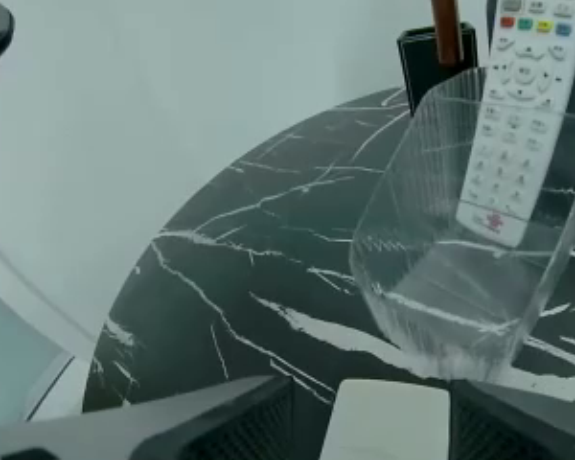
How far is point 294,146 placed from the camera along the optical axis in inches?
17.92

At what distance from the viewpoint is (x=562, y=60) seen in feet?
0.296

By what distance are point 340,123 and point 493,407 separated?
46.9 centimetres

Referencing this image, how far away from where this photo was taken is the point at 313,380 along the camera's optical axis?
0.161m

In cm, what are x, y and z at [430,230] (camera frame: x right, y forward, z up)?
(9.9, 18.5, 0.0)

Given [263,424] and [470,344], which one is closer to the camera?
[263,424]

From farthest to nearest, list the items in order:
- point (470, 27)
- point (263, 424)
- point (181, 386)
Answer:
point (470, 27)
point (181, 386)
point (263, 424)

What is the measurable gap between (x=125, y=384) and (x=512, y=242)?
321mm

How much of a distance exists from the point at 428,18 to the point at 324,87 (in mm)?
291

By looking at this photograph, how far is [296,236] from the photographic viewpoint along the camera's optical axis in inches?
10.78

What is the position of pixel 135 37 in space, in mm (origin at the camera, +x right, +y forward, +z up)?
(-344, 556, 401)

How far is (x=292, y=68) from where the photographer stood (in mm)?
658

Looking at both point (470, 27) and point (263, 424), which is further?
point (470, 27)

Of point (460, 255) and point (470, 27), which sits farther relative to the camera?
point (470, 27)

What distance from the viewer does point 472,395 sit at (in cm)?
6.3

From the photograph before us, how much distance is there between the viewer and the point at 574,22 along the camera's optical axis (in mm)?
78

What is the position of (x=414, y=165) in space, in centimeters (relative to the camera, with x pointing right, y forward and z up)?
(7.3, 15.7, 3.9)

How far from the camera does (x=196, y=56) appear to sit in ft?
1.969

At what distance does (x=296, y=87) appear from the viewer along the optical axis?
667 mm

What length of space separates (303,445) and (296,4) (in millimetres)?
783

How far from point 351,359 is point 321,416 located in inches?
1.47

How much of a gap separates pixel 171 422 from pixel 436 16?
0.314 meters

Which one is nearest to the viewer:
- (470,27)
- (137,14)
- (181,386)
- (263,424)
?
(263,424)
